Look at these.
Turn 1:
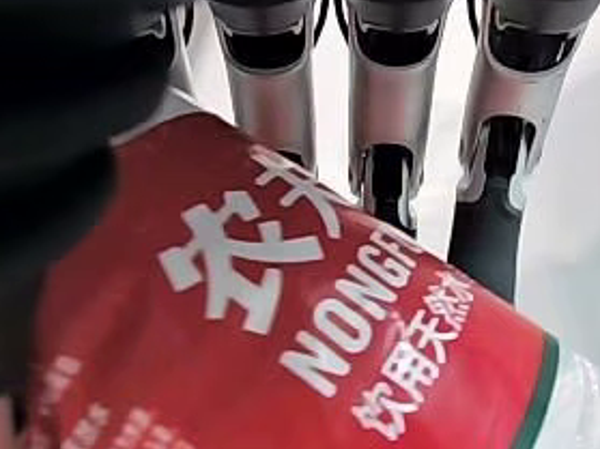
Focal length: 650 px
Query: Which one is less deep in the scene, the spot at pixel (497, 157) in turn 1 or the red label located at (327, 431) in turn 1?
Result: The red label located at (327, 431) in turn 1
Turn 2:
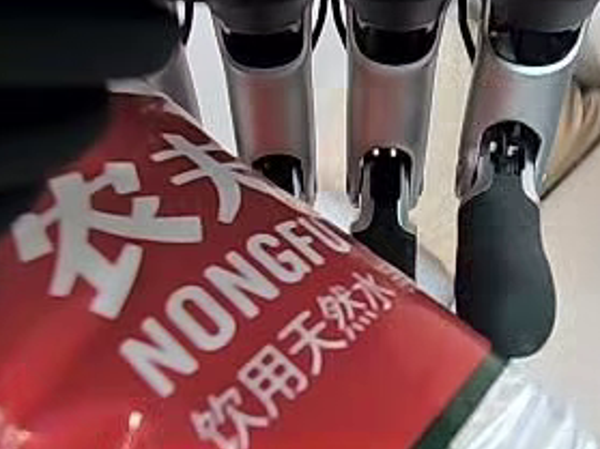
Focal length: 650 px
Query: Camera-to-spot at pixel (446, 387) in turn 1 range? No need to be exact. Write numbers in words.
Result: Eight centimetres
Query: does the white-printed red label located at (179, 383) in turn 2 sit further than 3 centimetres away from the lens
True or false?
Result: True
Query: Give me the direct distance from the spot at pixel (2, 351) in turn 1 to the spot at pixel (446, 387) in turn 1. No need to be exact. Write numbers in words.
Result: Five centimetres
